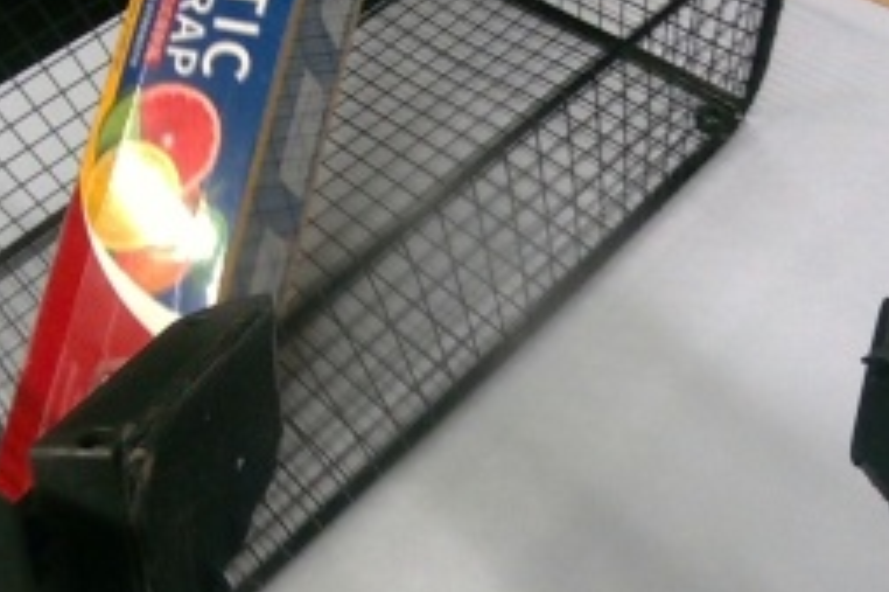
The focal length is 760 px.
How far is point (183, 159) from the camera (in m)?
0.213
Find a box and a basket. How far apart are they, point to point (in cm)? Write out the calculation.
Box: at (180, 222), depth ≈ 21.1 cm
Basket: at (474, 166), depth ≈ 20.8 cm
Gap in the image plane ≈ 8.3 cm
Depth gap = 21.1 - 20.8 = 0.3 cm
Distance = sqrt(gap in the image plane^2 + depth gap^2) = sqrt(8.3^2 + 0.3^2) = 8.3 cm
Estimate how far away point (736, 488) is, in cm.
25.3
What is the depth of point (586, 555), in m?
0.246
